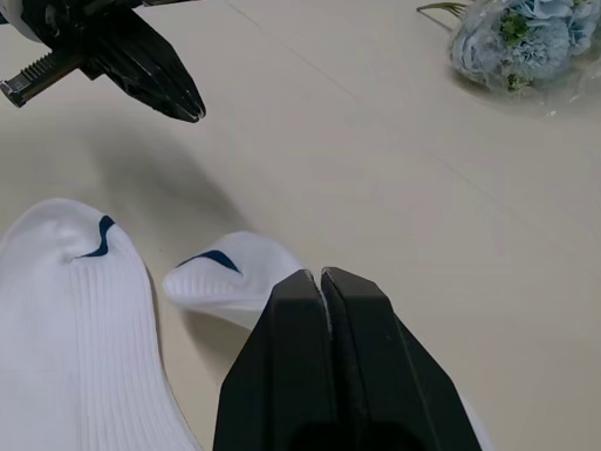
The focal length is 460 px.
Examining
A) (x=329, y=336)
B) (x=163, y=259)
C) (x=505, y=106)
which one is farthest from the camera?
(x=505, y=106)

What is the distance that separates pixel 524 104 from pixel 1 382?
1.499 ft

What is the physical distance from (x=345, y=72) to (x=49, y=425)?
41.2 centimetres

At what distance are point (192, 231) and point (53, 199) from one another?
0.100 meters

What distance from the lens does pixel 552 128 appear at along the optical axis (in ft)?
1.329

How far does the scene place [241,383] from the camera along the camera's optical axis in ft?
0.214

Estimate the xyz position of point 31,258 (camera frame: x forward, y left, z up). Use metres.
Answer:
(0.253, 0.154, -0.019)

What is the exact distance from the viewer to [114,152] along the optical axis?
0.342m

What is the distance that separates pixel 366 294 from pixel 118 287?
0.194m

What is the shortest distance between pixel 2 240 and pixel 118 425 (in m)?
0.149

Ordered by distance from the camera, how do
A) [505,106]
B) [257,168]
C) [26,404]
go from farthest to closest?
[505,106] > [257,168] > [26,404]

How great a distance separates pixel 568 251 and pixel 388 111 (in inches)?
7.73

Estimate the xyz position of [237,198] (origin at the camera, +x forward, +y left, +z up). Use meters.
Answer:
(0.306, 0.043, 0.018)

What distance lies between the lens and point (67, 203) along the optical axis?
0.955 ft

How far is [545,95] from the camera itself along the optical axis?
1.441 ft

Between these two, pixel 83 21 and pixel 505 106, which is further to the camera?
pixel 505 106

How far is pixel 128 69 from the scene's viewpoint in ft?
0.722

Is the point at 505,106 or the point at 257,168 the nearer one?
the point at 257,168

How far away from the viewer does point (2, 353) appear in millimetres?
207

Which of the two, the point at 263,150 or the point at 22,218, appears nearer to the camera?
the point at 22,218

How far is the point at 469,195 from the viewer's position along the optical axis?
324 millimetres

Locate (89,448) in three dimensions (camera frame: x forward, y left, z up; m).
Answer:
(0.175, 0.084, -0.088)

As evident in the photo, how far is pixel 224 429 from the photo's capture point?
6.0cm
